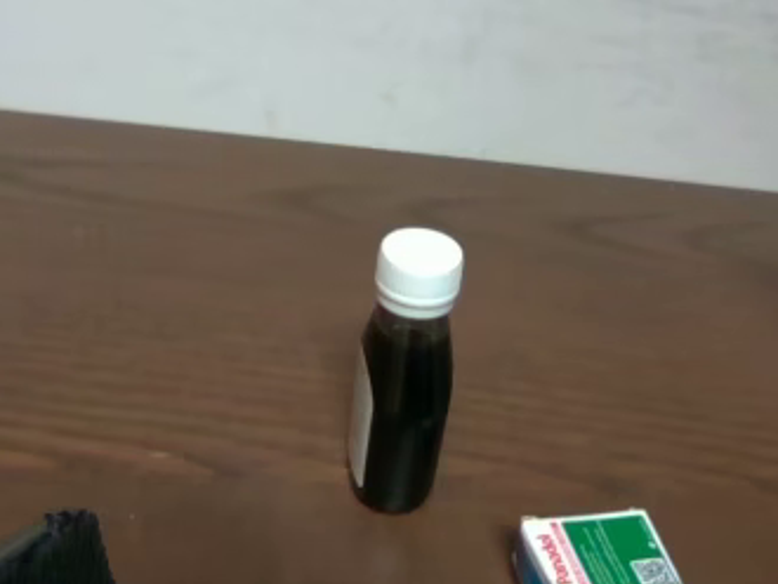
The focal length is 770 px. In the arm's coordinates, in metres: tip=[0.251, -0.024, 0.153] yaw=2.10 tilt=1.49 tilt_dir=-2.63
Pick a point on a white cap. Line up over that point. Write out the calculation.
White cap: pixel (418, 269)
Going straight down, the gripper lands: below the picture
Error right in the picture ≈ -0.001 m
Error up in the picture ≈ 0.159 m
Picture right, in the arm's axes = (cos(yaw), sin(yaw)) = (cos(2.10), sin(2.10)) = (-0.505, 0.863)
Picture up, in the arm's axes = (-sin(yaw), cos(yaw)) = (-0.863, -0.505)
Move = error right · picture right + error up · picture up = -0.001 · (-0.505, 0.863) + 0.159 · (-0.863, -0.505) = (-0.137, -0.081) m
Goal = tip + move = (0.251, -0.024) + (-0.137, -0.081) = (0.114, -0.105) m
Distance to move = √((-0.137)² + (-0.081)²) = 0.159 m
Already lined up (within 0.02 m)? 0.159 ≥ 0.02, so no
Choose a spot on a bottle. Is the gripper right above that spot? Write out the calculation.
Bottle: pixel (404, 380)
Going straight down, the gripper lands: below the picture
Error right in the picture ≈ 0.001 m
Error up in the picture ≈ 0.154 m
Picture right, in the arm's axes = (cos(yaw), sin(yaw)) = (cos(2.10), sin(2.10)) = (-0.505, 0.863)
Picture up, in the arm's axes = (-sin(yaw), cos(yaw)) = (-0.863, -0.505)
Move = error right · picture right + error up · picture up = 0.001 · (-0.505, 0.863) + 0.154 · (-0.863, -0.505) = (-0.133, -0.077) m
Goal = tip + move = (0.251, -0.024) + (-0.133, -0.077) = (0.118, -0.101) m
Distance to move = √((-0.133)² + (-0.077)²) = 0.154 m
Lined up (within 0.02 m)? 0.154 ≥ 0.02, so no
